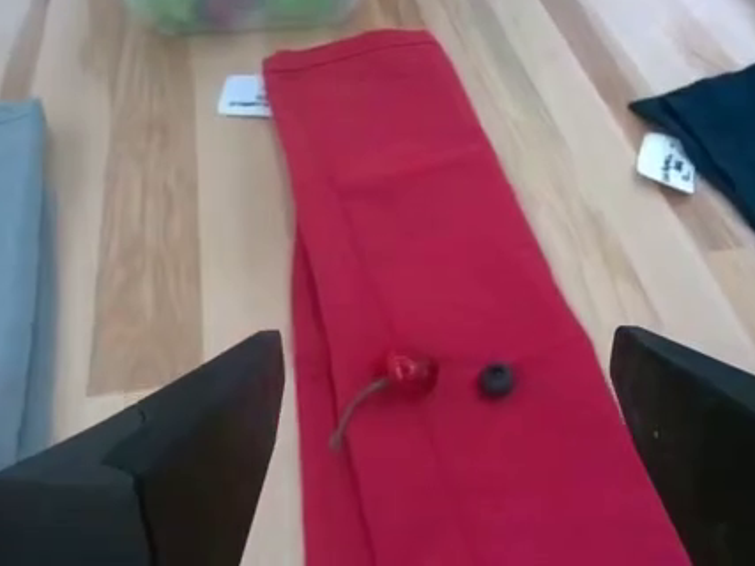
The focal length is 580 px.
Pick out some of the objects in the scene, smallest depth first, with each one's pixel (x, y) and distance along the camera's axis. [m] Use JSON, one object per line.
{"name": "red toy cherry", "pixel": [407, 375], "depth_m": 0.229}
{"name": "red cloth", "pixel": [412, 234], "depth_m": 0.286}

